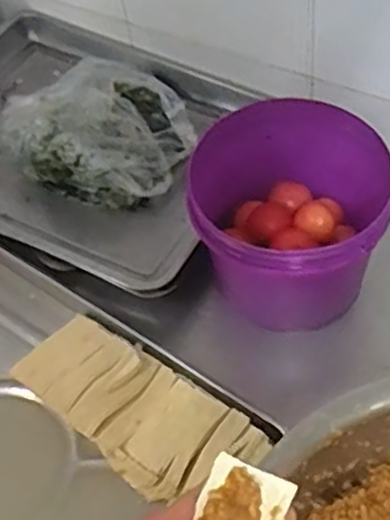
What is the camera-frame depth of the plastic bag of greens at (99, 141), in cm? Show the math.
Edges: (1, 135), (197, 135)
Real size across the line of sight ≈ 26.8 cm
Apparent size = 197 - 1 = 196 px
Focal length ≈ 710 px
Distance from the camera = focal length · real size / apparent size = 710 · 26.8 / 196 = 97.1 cm
